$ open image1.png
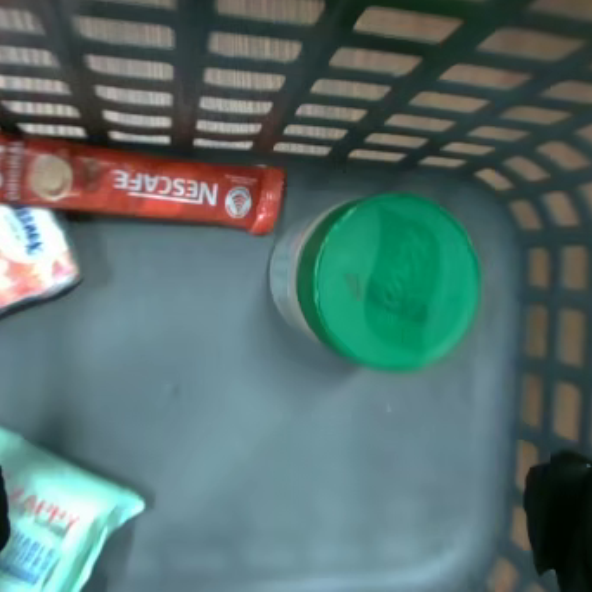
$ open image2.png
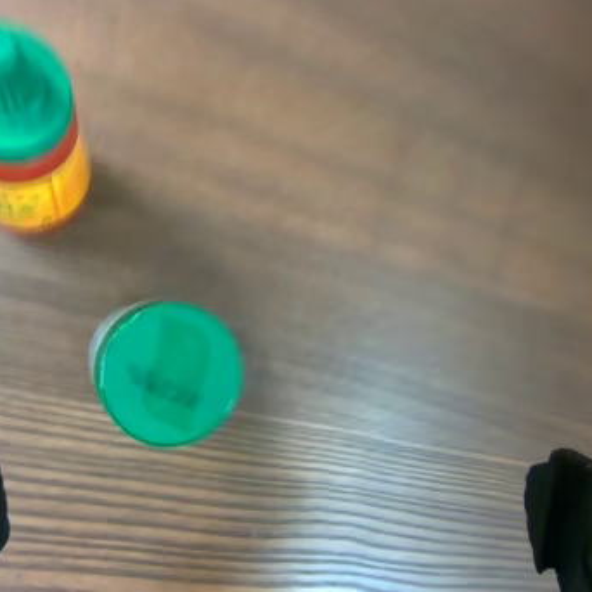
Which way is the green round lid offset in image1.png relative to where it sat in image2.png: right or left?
right
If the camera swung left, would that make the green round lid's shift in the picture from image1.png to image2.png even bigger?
no
